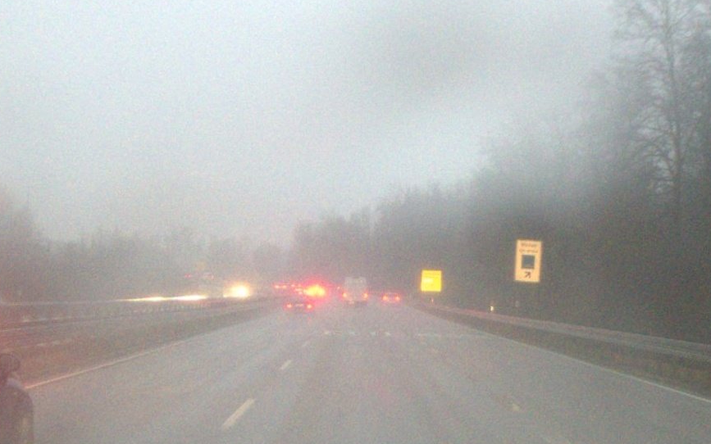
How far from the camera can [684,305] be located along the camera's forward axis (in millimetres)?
39126

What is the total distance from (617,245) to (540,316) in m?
4.77

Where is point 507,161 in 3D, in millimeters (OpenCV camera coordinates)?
(7083, -2659, 61797)

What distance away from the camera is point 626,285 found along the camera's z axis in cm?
6075

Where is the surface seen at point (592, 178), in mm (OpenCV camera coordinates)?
(11023, -1894, 61343)

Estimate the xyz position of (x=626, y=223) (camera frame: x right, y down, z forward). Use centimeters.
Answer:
(1254, 5, 6105)

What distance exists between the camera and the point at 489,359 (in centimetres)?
6168

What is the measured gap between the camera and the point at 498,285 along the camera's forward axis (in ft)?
203

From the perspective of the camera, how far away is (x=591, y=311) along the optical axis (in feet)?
201

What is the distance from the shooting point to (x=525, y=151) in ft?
203

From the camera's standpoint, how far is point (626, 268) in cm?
6095

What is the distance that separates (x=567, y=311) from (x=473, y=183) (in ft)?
23.5

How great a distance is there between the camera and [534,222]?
61.7 meters

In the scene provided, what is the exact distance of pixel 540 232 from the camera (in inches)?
2429
